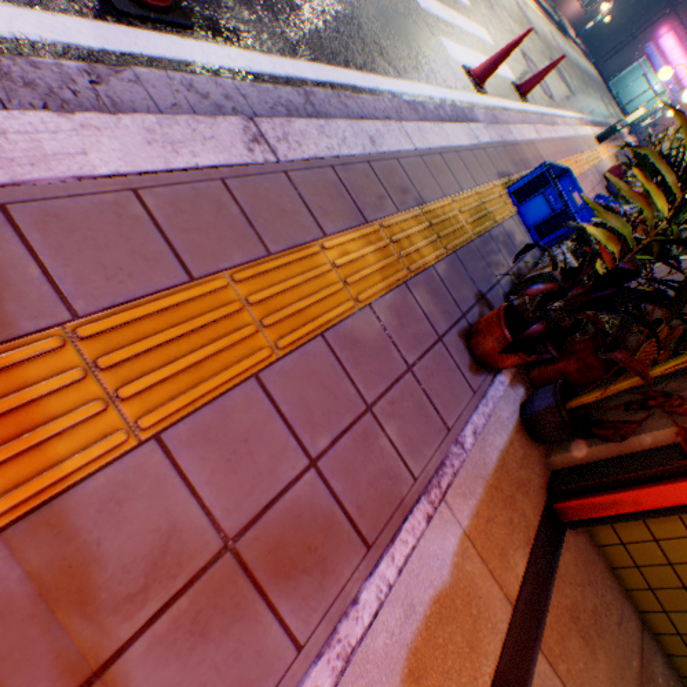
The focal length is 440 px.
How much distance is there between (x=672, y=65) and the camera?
31787 mm

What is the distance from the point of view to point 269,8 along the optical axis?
2.78 metres

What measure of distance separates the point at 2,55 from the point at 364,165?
149 cm

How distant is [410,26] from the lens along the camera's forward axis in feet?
15.3

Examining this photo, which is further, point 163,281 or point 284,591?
point 163,281

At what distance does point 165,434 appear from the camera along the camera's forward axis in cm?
116

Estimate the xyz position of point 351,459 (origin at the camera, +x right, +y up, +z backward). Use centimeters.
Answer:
(3, -39, -152)

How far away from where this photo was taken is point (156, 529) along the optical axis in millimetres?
1069

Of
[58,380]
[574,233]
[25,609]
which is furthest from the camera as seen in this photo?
[574,233]

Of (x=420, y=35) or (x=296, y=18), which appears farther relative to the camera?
(x=420, y=35)

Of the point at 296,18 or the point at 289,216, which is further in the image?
the point at 296,18

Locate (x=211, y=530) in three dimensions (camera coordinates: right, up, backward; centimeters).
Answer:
(-32, -46, -114)

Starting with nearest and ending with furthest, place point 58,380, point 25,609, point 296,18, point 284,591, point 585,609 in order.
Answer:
point 25,609 → point 58,380 → point 284,591 → point 585,609 → point 296,18

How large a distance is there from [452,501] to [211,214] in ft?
4.65

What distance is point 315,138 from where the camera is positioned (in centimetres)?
215

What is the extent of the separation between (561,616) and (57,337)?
2215 millimetres

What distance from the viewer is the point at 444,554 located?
5.32 feet

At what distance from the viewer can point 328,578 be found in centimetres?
129

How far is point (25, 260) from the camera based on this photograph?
1113 millimetres

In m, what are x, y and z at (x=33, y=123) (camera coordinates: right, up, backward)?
(-0.84, 0.61, -1.26)

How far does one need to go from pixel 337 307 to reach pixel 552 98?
37.0 ft

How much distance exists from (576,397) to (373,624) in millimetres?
1542

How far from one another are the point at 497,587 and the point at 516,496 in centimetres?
46
